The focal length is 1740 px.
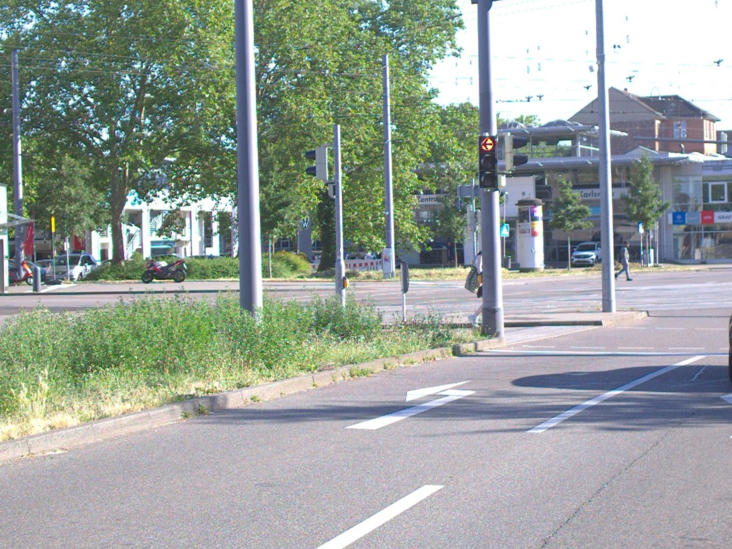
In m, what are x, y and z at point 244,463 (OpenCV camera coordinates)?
(-0.83, 1.27, 11.83)

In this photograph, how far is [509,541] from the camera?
8848 millimetres

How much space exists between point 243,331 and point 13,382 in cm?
505

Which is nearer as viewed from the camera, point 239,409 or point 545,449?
point 545,449

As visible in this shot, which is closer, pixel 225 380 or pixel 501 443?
pixel 501 443

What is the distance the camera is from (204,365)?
17.2m

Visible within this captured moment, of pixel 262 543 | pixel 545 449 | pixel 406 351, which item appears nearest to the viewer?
pixel 262 543

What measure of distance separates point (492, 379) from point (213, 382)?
3.35 meters

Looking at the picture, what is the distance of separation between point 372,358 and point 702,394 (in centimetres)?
398

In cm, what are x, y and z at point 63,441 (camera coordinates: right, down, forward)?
(-212, 116, 1213)

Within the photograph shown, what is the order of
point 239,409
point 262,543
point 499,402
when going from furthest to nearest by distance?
1. point 499,402
2. point 239,409
3. point 262,543

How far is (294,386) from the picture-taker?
1656 centimetres

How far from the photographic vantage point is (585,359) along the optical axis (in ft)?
72.2

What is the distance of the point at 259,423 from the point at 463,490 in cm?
419

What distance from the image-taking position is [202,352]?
676 inches

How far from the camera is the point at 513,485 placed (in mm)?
10775

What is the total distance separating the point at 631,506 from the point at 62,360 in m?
8.17

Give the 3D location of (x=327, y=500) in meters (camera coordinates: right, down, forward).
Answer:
(-0.22, 1.32, 10.20)

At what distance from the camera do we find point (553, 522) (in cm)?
942

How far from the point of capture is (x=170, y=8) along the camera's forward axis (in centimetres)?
7927

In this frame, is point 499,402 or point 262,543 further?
point 499,402

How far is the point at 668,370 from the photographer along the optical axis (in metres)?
20.0

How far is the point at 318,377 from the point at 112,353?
2137 millimetres
